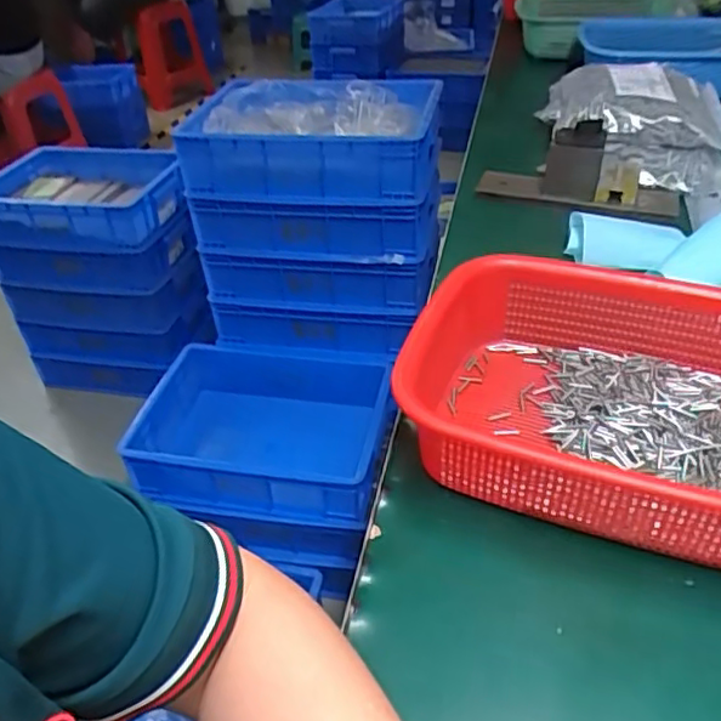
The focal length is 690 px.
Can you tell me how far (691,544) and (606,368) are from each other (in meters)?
0.163

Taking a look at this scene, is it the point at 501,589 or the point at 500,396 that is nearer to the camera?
the point at 501,589

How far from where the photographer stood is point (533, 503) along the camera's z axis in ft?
1.342

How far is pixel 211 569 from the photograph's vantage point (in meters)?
0.304

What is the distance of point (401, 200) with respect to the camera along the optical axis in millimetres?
1091

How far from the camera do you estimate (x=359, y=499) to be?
1086 mm

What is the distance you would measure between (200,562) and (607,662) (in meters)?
0.210

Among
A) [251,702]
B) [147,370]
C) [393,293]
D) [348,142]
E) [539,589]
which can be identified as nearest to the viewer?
[251,702]

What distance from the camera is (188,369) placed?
129.9 cm

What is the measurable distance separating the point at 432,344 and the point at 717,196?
1.446ft

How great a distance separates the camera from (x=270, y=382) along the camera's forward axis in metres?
1.338

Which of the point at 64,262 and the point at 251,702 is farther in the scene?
the point at 64,262

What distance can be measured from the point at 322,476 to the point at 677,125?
65.4cm

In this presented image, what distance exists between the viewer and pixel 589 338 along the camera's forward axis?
0.540m

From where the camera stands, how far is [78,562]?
0.258m

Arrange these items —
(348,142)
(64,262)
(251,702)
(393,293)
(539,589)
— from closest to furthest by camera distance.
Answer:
(251,702) < (539,589) < (348,142) < (393,293) < (64,262)

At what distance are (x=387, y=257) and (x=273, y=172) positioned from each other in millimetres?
230

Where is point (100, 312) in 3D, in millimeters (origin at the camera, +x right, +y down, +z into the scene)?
(-596, -110, 1583)

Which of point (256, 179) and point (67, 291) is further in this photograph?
point (67, 291)

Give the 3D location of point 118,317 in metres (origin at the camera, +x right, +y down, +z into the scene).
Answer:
(-0.556, -0.099, 1.588)

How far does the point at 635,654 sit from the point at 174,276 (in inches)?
55.05

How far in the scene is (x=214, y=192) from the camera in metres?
1.136

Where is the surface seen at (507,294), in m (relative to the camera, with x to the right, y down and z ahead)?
(0.116, -0.052, 0.545)
